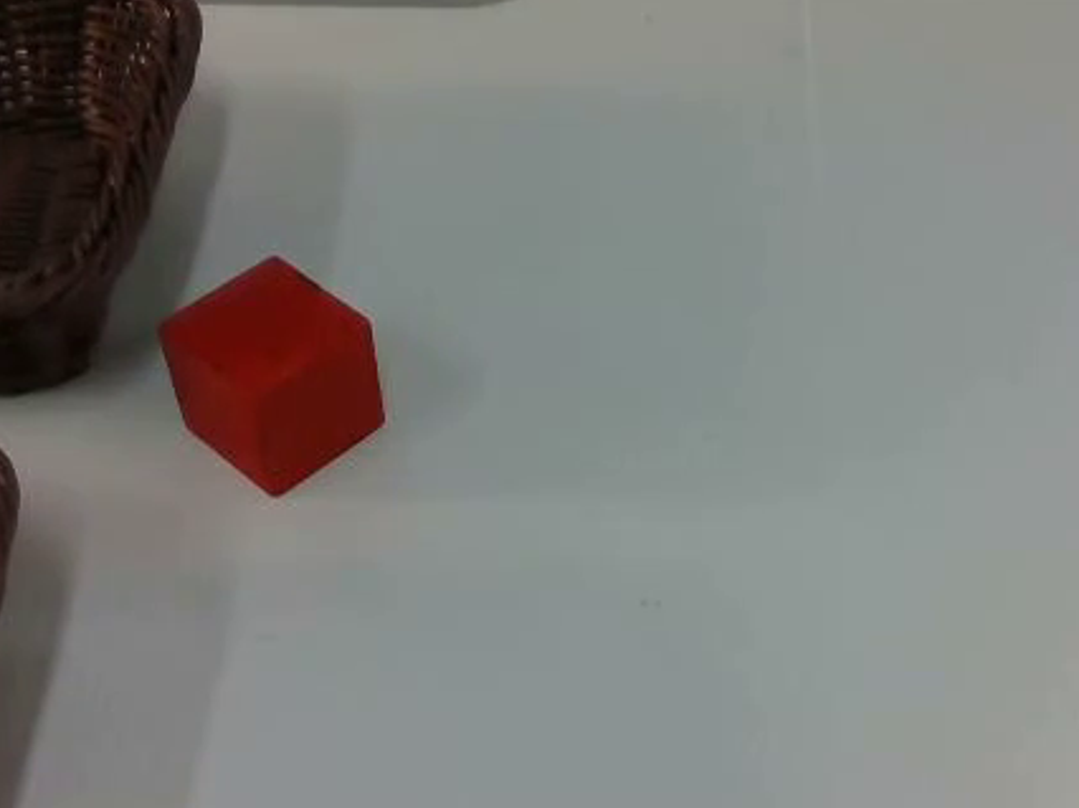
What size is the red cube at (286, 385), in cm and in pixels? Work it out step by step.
Real size ≈ 6.6 cm
Endpoints: (221, 289), (334, 456)
Size in pixels = √((334 − 221)² + (456 − 289)²) = 202 px
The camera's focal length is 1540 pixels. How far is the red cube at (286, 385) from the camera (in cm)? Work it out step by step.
Depth = focal length × real size ÷ size in pixels = 1540 × 6.6 ÷ 202 = 50.3 cm
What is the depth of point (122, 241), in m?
0.509
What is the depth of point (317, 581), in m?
0.494
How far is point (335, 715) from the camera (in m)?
0.461
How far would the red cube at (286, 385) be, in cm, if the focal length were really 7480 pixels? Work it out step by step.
Depth = focal length × real size ÷ size in pixels = 7480 × 6.6 ÷ 202 = 244.4 cm
